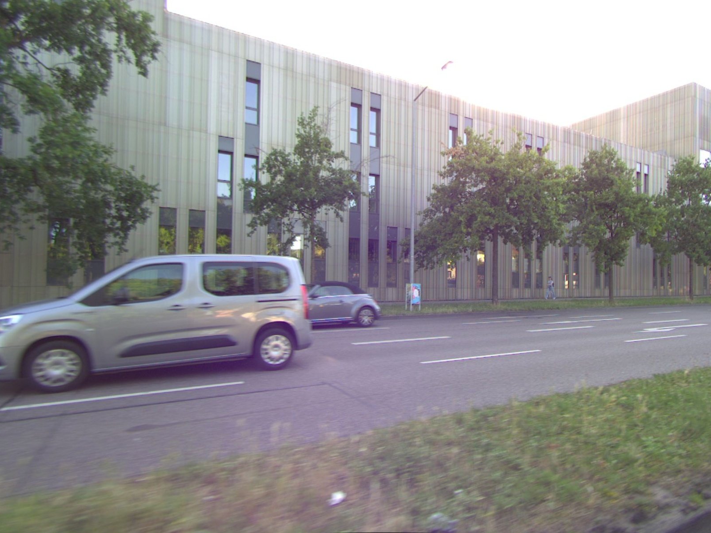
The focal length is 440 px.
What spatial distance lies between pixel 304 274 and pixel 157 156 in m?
17.5

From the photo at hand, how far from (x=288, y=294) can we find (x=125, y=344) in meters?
2.34

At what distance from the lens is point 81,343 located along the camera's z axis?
19.4ft

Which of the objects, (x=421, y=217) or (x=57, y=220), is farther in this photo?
(x=421, y=217)

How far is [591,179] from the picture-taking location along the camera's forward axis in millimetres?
26709

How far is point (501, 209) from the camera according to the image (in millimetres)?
20175

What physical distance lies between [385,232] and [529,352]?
19.6 m

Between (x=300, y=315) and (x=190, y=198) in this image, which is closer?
(x=300, y=315)

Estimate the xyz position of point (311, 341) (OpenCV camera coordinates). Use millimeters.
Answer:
(-727, 1211, 7375)

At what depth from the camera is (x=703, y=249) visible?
36.7 meters

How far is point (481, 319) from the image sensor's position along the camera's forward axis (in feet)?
52.2

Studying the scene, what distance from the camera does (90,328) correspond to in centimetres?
591

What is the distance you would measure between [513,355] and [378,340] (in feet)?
11.0

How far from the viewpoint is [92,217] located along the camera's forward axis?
15.0 metres

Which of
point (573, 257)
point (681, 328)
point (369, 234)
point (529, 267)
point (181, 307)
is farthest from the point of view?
point (573, 257)

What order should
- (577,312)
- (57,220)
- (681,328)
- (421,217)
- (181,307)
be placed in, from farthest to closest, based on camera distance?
(421,217) → (577,312) → (57,220) → (681,328) → (181,307)

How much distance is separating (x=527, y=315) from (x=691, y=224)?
2099 cm

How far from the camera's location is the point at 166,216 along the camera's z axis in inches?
856

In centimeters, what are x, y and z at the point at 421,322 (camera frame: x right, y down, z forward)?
(224, 182, 1465)

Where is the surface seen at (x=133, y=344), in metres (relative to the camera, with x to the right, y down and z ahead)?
(-2.99, 1.02, 6.13)

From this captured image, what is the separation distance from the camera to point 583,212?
2584 cm

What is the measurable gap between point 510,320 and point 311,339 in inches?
391
